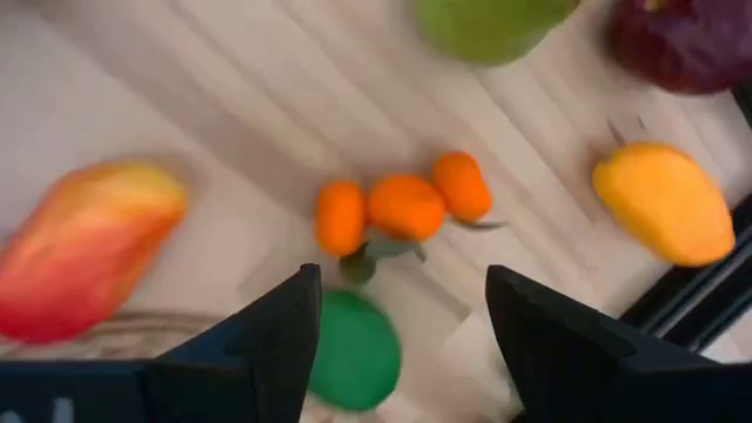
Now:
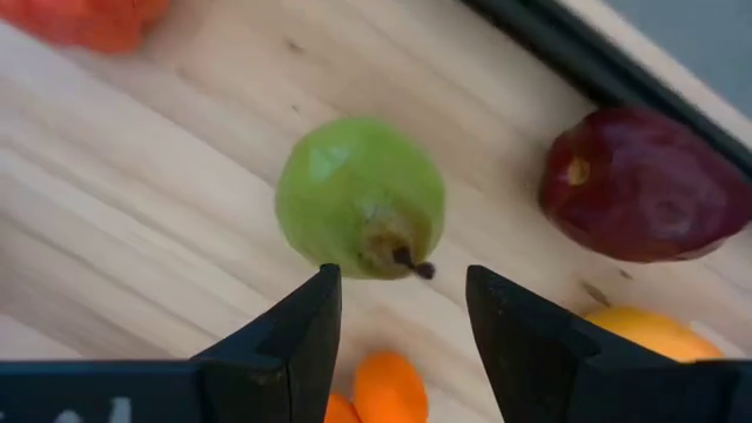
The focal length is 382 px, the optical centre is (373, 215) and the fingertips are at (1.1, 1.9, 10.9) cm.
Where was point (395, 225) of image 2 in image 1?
out of view
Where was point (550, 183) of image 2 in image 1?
[625, 13]
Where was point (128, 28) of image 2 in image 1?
out of view
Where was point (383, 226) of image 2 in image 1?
out of view
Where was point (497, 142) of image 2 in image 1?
out of view
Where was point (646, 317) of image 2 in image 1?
[657, 153]
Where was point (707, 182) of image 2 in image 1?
out of view
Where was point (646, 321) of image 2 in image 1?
[658, 154]
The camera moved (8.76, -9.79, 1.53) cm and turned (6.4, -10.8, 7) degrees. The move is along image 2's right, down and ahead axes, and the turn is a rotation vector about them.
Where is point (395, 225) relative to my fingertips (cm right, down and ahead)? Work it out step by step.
Same point in image 1: out of view, so can't triangulate
Depth by eye ~ 13.3 cm
Right of the camera = (x - centre x) * depth / focal length = (395 - 373) * 13.3 / 382 = 0.8 cm
Down from the camera = (y - centre y) * depth / focal length = (225 - 215) * 13.3 / 382 = 0.3 cm
Offset = (right, down, depth) - fingertips = (0.8, 0.3, 13.3) - (1.1, 1.9, 10.9) = (-0.3, -1.6, 2.4) cm
Would closing now pinch that exact spot? no
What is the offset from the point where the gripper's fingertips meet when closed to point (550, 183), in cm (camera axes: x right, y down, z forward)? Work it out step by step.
Same point in image 1: (625, 13)
Lens distortion: small
Corrected for the turn = (625, 13) rotated by (-6.4, 10.8, -7) degrees = (695, 4)
Disparity in y = 4 - 183 = -179 px
Pixels from centre = 4 - 215 = -211 px
Depth = (focal length * move down - pixels from centre * move ahead) / disparity = (382 * (-9.79) - (-211) * 1.53) / (-179) = (-3739.78 - (-322.83)) / (-179) = -3416.95 / (-179) = 19.1 cm
Right of the camera = (x - centre x) * depth / focal length = (550 - 373) * 19.1 / 382 = 8.9 cm
Down from the camera = (y - centre y) * depth / focal length = (183 - 215) * 19.1 / 382 = -1.6 cm
Offset = (right, down, depth) - fingertips = (8.9, -1.6, 19.1) - (1.1, 1.9, 10.9) = (7.8, -3.5, 8.2) cm
Would closing now pinch that exact spot? no
